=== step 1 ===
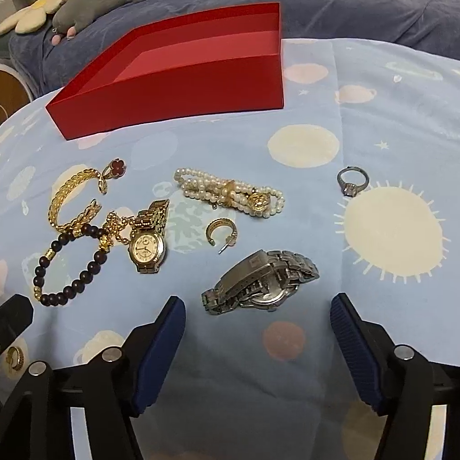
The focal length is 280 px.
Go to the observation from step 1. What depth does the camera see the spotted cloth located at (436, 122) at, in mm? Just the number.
185

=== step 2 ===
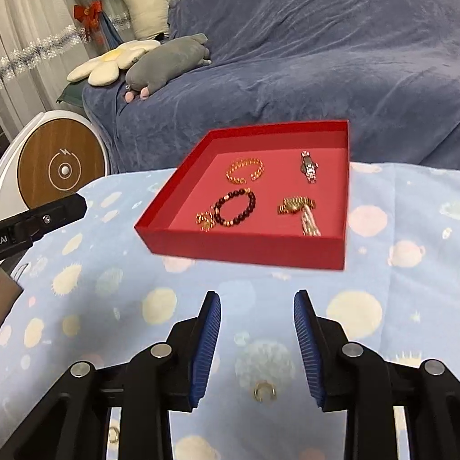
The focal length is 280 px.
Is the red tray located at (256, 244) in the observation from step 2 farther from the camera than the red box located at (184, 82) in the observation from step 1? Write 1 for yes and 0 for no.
1

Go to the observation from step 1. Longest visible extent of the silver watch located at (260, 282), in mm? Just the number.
49

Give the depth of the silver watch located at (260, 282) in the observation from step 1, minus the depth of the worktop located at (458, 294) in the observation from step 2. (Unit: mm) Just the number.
-79

